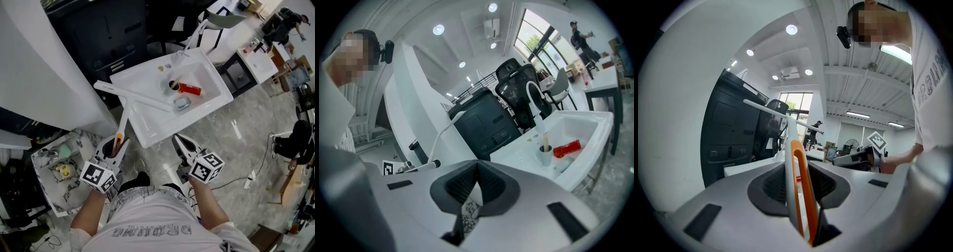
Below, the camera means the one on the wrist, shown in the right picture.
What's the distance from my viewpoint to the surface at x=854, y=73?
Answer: 1.23 metres
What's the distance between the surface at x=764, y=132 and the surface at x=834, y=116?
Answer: 4.85 metres
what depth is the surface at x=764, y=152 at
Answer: 0.91 metres
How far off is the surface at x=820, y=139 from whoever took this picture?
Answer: 4.72 metres
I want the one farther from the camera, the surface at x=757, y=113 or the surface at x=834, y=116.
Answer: the surface at x=834, y=116
